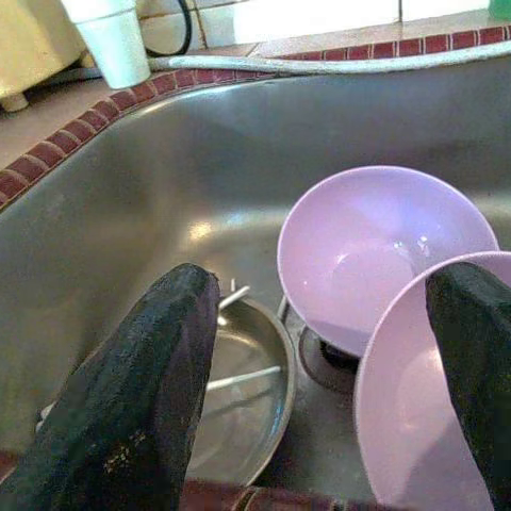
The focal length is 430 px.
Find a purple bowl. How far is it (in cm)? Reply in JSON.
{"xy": [371, 226], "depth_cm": 31.4}
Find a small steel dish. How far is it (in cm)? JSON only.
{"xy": [245, 415], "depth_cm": 27.0}
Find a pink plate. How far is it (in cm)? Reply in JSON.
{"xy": [397, 433], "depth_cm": 19.5}
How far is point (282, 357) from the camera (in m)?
0.272
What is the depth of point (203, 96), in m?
0.365
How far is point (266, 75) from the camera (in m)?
0.354
